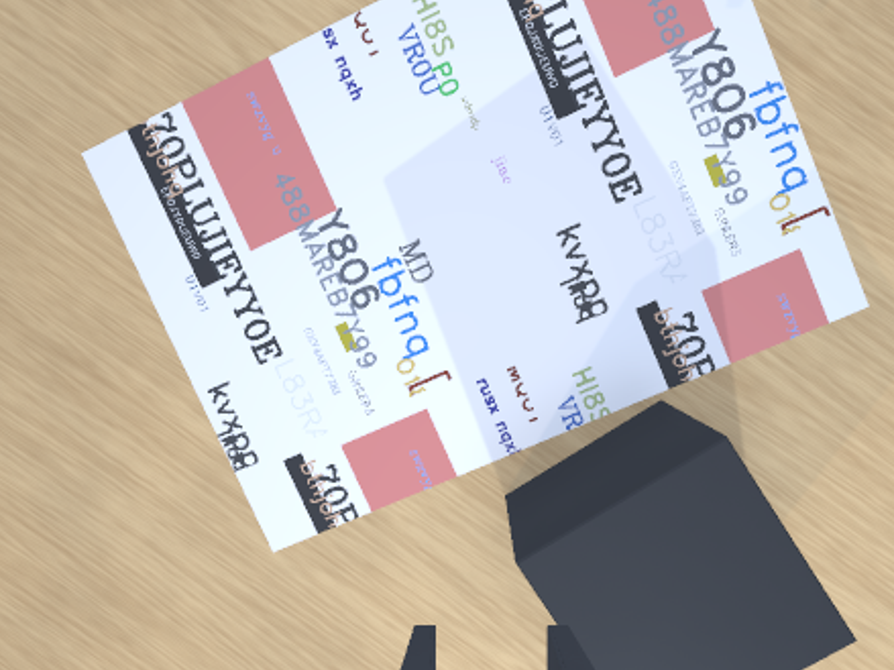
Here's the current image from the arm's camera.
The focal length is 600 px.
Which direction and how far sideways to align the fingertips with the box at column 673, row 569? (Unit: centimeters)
About 6.8cm right.

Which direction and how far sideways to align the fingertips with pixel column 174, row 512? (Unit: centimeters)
About 14.5cm left.

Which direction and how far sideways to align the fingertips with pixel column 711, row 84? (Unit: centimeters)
About 10.3cm right.

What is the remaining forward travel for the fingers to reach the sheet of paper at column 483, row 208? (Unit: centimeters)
14.2cm from the fingertips.

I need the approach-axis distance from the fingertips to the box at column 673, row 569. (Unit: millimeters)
69mm.

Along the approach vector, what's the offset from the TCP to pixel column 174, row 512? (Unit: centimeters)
Pixel column 174, row 512 is 15.3cm ahead.

